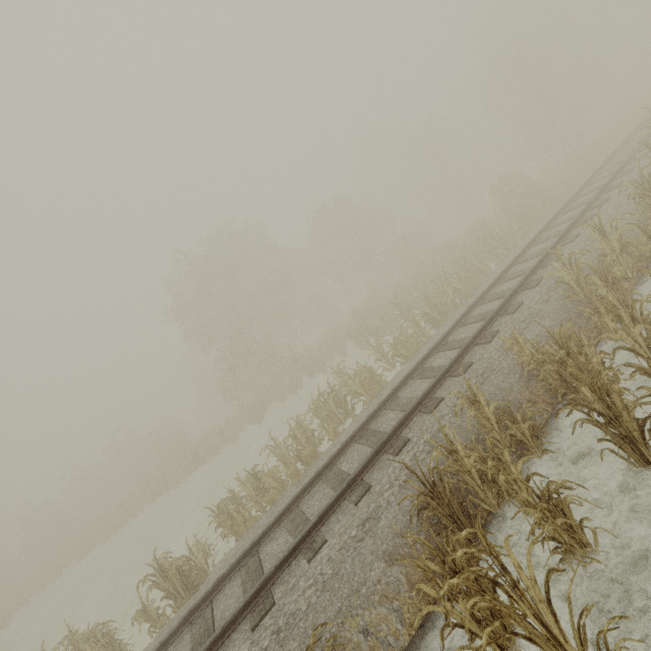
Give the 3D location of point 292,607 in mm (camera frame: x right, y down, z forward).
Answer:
(-517, 4414, 5090)

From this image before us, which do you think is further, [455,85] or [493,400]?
[455,85]

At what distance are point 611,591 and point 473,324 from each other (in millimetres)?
6870

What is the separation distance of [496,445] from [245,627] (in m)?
5.10

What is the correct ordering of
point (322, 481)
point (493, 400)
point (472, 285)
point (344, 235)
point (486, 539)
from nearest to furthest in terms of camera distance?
1. point (486, 539)
2. point (493, 400)
3. point (322, 481)
4. point (472, 285)
5. point (344, 235)

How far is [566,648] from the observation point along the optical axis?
2.98m

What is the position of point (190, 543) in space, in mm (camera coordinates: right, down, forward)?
(-5755, 9316, 13898)

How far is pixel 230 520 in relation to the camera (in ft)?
29.6

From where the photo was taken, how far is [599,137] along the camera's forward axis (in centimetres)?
2273

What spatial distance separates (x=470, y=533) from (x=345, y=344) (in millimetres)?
22839

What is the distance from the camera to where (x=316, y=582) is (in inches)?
206

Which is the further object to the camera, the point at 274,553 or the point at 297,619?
the point at 274,553

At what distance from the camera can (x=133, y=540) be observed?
22344 millimetres

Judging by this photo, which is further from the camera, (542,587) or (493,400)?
(493,400)

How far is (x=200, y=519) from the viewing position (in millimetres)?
15672

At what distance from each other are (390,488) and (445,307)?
967 centimetres

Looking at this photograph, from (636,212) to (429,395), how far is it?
787 centimetres

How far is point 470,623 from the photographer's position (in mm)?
3402

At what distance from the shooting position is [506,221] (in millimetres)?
18000

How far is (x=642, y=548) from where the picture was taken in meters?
3.67

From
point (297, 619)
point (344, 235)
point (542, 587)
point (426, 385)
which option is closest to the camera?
point (542, 587)
